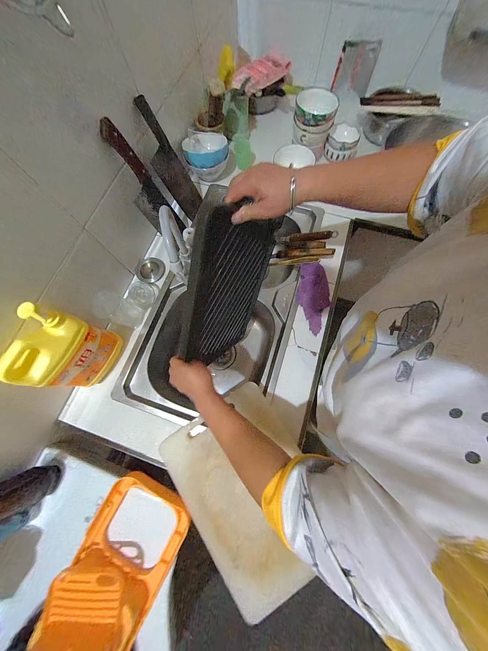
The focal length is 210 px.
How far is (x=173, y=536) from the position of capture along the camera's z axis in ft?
1.61

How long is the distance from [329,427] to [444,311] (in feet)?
1.15

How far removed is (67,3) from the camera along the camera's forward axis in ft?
1.57

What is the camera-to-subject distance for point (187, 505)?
481 mm

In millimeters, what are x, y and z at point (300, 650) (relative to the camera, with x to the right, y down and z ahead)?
(108, 619, 402)

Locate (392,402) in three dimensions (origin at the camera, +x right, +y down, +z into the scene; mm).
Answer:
(146, 76, 208)

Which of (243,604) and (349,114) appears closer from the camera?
(243,604)

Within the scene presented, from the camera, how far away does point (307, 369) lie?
1.855 ft

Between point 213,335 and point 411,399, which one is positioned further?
point 213,335

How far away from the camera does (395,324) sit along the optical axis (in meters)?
0.24

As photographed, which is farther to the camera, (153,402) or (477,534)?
(153,402)

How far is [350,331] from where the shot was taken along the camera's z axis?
1.107ft

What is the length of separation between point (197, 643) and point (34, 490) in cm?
44.7

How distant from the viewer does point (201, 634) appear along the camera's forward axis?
0.40m

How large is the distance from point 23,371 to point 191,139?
74.4 centimetres

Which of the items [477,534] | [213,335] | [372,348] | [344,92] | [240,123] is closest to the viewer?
[477,534]

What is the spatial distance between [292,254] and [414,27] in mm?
826

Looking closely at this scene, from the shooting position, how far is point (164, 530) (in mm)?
515

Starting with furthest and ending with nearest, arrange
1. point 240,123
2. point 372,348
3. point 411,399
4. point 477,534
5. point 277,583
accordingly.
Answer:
point 240,123
point 277,583
point 372,348
point 411,399
point 477,534

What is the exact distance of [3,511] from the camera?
416 millimetres

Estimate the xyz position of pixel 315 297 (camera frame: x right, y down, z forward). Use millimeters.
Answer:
(202, -80, 599)

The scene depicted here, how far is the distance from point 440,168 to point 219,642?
0.86m

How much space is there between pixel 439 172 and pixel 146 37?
36.82 inches
